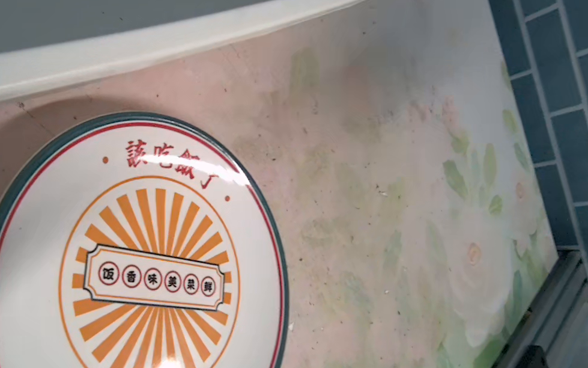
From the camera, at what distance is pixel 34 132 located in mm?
182

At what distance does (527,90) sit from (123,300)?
0.649 metres

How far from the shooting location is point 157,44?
13.5 centimetres

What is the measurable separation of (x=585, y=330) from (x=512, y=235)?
0.236 meters

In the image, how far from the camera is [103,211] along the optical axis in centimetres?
19.8

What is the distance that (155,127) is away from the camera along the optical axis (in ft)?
0.706

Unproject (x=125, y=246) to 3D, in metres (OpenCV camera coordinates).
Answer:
(-0.092, 0.032, 0.204)

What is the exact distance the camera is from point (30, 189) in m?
0.162

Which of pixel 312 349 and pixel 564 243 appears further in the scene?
pixel 564 243

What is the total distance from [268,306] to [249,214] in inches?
2.24

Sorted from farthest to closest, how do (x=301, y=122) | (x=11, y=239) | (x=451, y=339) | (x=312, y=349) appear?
1. (x=451, y=339)
2. (x=301, y=122)
3. (x=312, y=349)
4. (x=11, y=239)

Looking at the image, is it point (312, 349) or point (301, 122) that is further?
point (301, 122)

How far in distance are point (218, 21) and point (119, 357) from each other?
0.515ft

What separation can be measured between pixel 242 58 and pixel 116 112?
117 millimetres

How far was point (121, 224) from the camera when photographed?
20.4cm

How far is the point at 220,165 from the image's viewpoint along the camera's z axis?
24.8 centimetres

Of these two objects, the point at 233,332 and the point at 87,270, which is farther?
the point at 233,332

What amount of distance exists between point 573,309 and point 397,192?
410 millimetres

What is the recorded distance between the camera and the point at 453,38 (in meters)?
0.519

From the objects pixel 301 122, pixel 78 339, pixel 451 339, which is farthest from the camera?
pixel 451 339

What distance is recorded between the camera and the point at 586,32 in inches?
24.50

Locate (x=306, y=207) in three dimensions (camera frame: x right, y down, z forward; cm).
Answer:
(0.7, 1.8, 31.3)

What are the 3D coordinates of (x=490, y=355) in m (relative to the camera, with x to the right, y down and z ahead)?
(0.203, 0.173, 0.479)
